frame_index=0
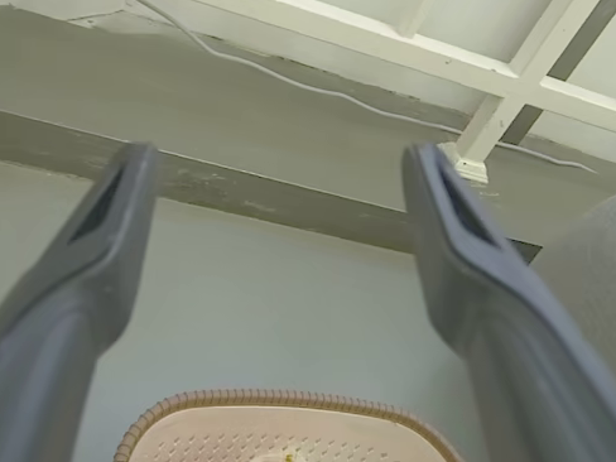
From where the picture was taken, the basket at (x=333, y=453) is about 58 cm away.
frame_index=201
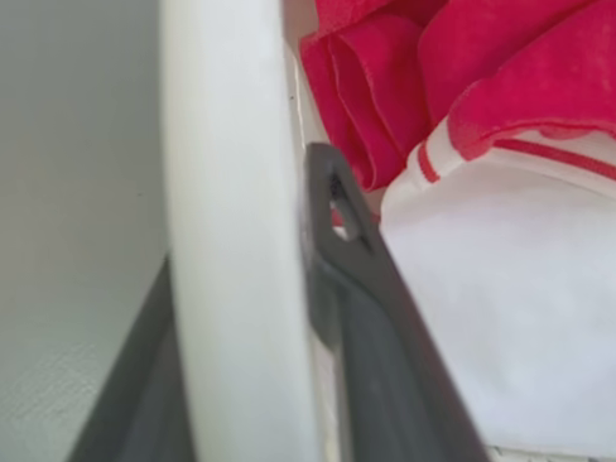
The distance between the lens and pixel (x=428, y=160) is 17 cm.
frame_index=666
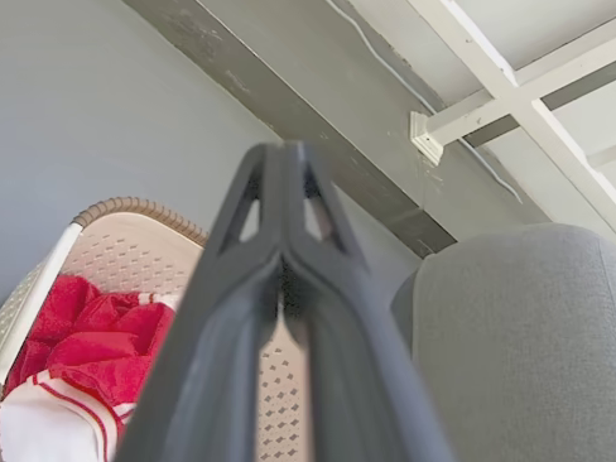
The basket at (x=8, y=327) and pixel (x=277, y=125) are 54 cm apart.
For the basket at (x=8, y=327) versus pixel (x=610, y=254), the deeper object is pixel (x=610, y=254).
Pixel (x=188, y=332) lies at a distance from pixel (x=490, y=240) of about 72 cm.
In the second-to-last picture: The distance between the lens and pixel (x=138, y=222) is 20 cm.
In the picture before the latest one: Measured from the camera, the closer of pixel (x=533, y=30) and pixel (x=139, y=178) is pixel (x=533, y=30).
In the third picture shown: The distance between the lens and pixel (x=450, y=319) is 72 cm.
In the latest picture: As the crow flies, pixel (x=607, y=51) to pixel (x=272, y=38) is 47 cm.
